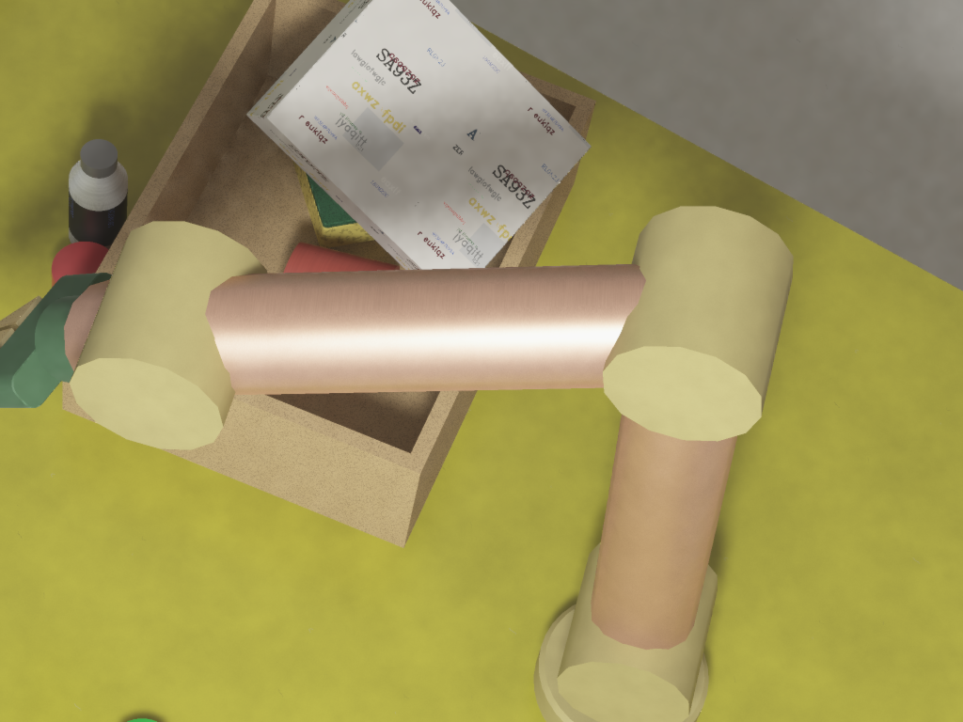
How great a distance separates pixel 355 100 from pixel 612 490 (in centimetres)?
44.0

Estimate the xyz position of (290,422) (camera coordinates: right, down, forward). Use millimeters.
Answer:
(-147, 47, 2144)

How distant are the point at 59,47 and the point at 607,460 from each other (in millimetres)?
614

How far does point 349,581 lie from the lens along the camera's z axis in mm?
2211

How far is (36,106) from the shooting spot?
95.18 inches

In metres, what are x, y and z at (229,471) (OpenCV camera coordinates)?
(-0.202, 0.089, 2.239)

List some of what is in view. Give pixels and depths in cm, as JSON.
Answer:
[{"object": "bottle", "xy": [97, 195], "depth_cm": 227.3}]

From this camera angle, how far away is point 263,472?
2220 millimetres

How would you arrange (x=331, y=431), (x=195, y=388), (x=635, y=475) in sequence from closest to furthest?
(x=195, y=388) < (x=635, y=475) < (x=331, y=431)

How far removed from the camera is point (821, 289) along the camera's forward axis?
2422 mm

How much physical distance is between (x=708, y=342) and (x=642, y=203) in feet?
2.495

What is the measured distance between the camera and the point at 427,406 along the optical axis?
2.303 meters

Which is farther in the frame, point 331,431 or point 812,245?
point 812,245

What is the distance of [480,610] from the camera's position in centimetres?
221.2

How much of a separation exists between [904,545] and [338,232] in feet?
1.772

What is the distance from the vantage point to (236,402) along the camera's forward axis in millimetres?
2150

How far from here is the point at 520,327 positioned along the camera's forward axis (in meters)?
1.740

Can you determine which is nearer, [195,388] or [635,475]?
[195,388]
